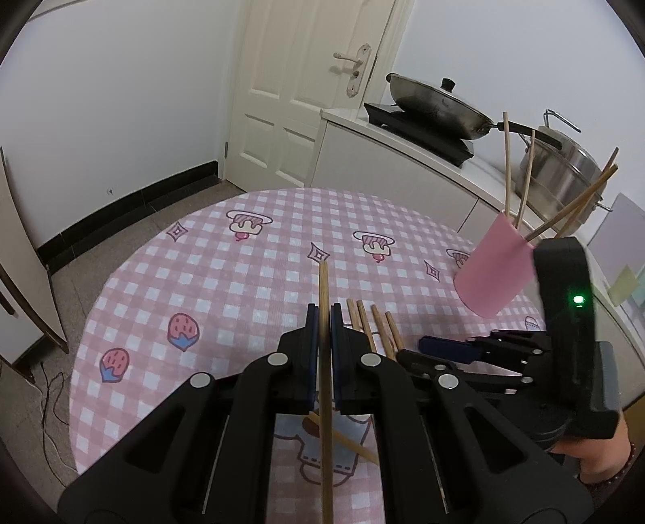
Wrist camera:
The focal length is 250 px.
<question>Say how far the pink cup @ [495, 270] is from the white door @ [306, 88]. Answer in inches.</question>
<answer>44.2 in</answer>
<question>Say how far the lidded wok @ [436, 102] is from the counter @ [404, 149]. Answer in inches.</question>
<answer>6.6 in</answer>
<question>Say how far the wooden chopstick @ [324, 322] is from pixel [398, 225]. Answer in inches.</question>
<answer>10.3 in</answer>
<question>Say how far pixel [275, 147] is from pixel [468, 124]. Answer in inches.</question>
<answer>40.3 in</answer>
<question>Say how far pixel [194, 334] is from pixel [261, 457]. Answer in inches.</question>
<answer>5.8 in</answer>
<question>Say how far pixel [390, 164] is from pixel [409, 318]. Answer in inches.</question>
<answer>14.8 in</answer>
